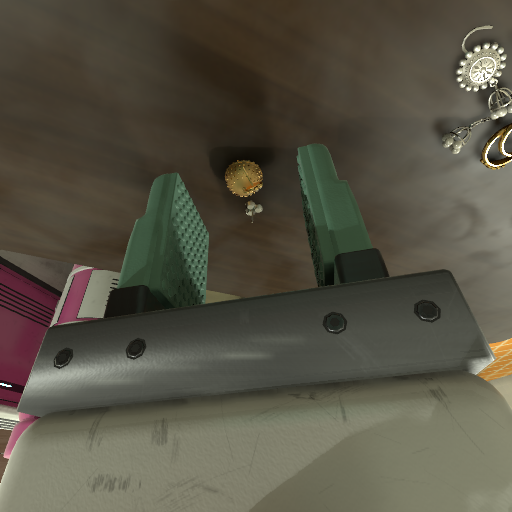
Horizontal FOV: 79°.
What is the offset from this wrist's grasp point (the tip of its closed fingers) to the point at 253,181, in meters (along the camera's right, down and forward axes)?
(0.003, -0.008, 0.006)

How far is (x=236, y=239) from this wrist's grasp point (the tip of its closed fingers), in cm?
5.2

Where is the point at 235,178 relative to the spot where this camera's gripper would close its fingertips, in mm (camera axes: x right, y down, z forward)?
(-5, -9, 5)

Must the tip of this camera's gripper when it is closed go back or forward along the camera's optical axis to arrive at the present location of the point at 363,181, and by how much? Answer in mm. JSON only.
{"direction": "forward", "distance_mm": 20}

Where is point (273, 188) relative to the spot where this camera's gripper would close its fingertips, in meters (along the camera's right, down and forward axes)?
(0.012, -0.008, 0.021)

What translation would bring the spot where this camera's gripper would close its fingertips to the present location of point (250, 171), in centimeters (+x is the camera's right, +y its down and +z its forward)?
(0.1, -1.2, 0.4)

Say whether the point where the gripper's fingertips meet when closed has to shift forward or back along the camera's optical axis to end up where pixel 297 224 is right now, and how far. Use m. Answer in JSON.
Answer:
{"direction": "forward", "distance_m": 0.042}

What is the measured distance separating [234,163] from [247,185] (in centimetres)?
1.1

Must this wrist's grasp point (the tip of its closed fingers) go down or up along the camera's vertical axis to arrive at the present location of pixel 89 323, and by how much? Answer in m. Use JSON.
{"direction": "down", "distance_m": 0.041}

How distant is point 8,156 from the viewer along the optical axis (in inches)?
5.07

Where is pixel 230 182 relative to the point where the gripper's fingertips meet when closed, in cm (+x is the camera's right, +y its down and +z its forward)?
(-0.8, -0.8, 0.7)

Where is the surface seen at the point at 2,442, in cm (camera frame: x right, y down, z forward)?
(-121.9, 89.7, 148.7)

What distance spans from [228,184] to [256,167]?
14mm

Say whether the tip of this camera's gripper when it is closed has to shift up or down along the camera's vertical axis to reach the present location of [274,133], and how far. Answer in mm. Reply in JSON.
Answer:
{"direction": "up", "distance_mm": 25}

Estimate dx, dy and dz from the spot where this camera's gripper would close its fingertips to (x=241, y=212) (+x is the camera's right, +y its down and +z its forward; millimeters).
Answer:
(-4, 2, 32)

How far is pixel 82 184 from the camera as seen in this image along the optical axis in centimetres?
14.2

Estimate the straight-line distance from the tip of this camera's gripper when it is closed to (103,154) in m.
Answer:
0.063

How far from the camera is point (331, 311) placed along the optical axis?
0.210 ft

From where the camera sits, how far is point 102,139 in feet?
0.409
